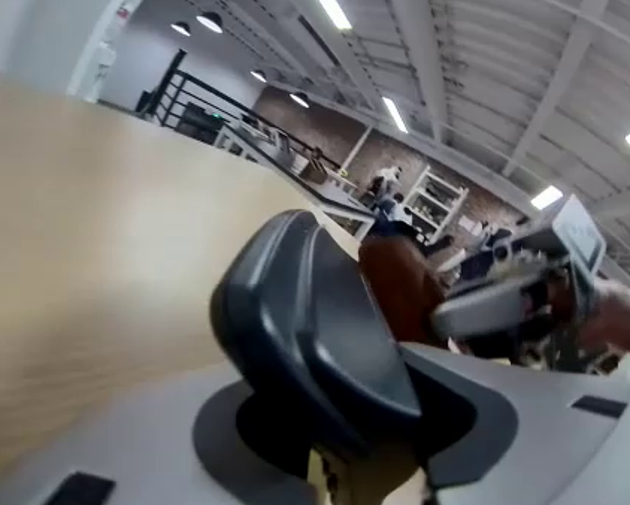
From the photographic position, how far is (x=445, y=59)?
2.00 meters

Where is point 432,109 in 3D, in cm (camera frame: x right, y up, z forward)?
(194.5, 242.3, 302.3)

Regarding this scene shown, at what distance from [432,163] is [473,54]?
8.209 feet

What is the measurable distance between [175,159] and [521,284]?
1.832 feet

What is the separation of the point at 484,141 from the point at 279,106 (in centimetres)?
455.9

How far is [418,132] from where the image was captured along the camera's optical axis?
3.94 m

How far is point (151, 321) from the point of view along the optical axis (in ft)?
0.48

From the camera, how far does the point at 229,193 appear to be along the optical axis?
1.399 ft

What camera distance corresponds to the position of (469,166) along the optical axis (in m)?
3.64

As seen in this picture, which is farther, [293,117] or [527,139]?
[293,117]

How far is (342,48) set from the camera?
3.01 m

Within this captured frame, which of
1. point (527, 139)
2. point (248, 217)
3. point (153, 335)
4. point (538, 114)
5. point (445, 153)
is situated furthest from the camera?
point (445, 153)

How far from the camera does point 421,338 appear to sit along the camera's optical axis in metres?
0.15

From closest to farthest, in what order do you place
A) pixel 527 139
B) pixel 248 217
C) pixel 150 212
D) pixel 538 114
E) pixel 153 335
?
pixel 153 335
pixel 150 212
pixel 248 217
pixel 538 114
pixel 527 139

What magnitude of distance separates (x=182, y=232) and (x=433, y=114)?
14.290 feet

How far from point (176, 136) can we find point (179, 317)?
581 mm

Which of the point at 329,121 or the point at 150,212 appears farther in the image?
the point at 329,121

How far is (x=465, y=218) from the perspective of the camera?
3714mm

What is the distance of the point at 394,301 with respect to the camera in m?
0.16

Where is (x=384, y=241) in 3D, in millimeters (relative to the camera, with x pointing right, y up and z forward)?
(51, 8, 160)

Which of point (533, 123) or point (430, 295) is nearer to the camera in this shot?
point (430, 295)

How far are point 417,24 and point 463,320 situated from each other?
3.00m

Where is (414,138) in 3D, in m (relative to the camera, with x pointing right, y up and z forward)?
(2.070, 2.424, 4.076)
